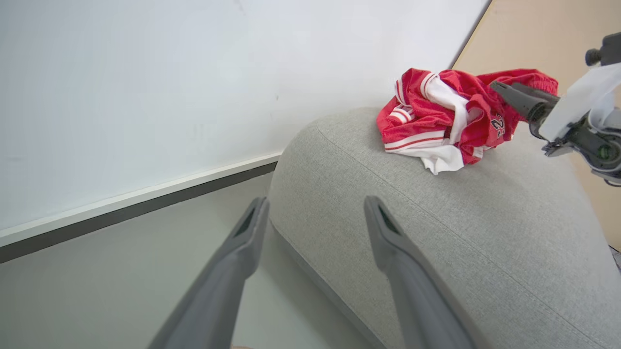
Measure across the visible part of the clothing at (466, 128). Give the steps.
Actual size ~ 14.5 cm
Endpoints: (466, 163), (467, 72)
Size in the image = sqrt((467 - 466)**2 + (163 - 72)**2) = 91 px
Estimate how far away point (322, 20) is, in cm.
56.1
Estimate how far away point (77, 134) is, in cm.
36.1
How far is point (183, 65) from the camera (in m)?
0.410
